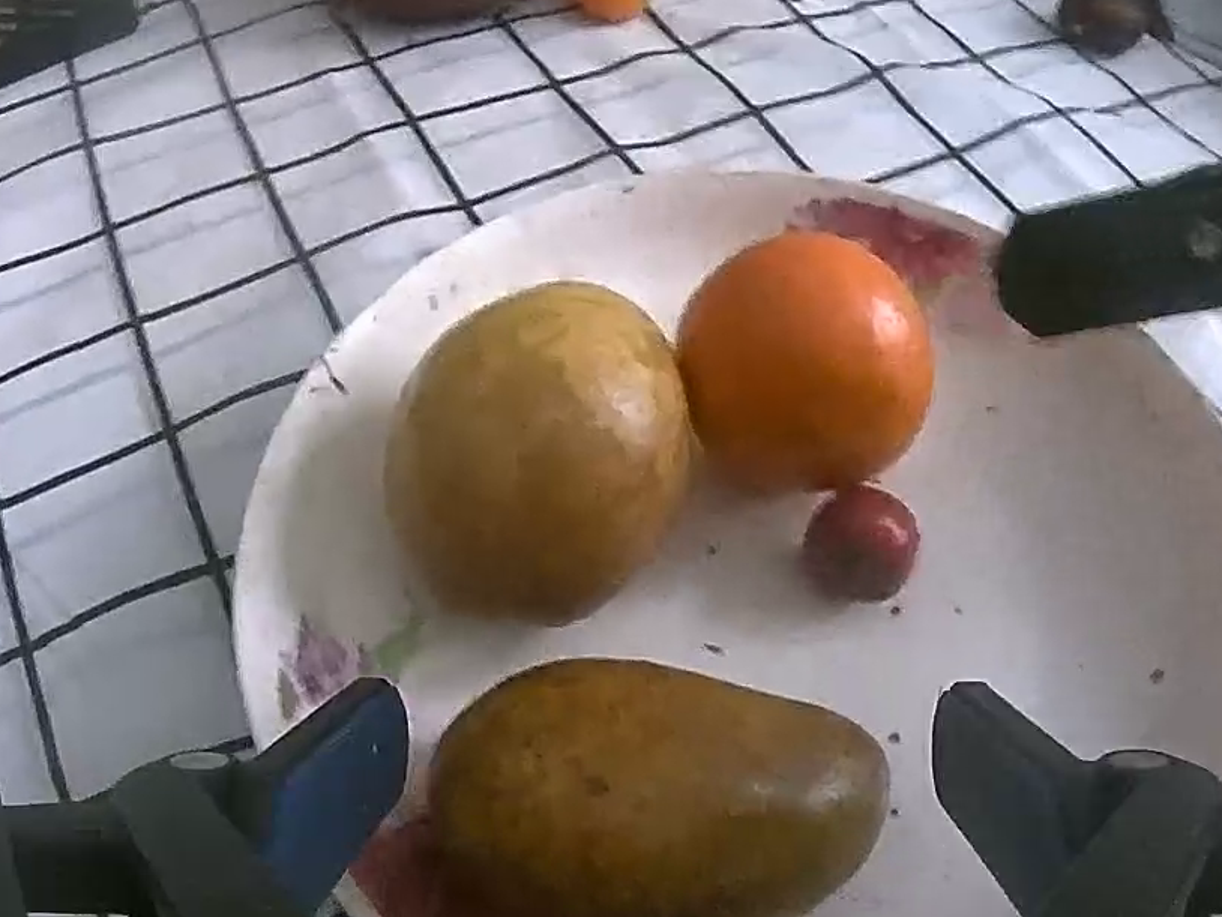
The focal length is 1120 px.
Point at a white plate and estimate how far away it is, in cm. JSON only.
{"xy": [1177, 529], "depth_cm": 22.3}
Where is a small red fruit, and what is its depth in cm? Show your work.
Position in the image: (859, 541)
Opposite edges: (834, 598), (887, 493)
Apparent size = √((887 − 834)² + (598 − 493)²) = 118 px
Real size ≈ 2.3 cm
Distance = focal length × real size / apparent size = 1120 × 2.3 / 118 = 21.8 cm
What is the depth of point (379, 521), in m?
0.212
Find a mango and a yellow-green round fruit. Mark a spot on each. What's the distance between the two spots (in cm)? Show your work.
Mango: pixel (656, 805), depth ≈ 15.7 cm
Yellow-green round fruit: pixel (538, 449), depth ≈ 18.3 cm
Difference in the image plane ≈ 5.5 cm
Depth difference = 18.3 − 15.7 = 2.6 cm
Total distance = √(difference in the image plane² + depth difference²) = √(5.5² + 2.6²) = 6.1 cm
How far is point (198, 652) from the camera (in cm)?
21.0
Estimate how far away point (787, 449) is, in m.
0.211
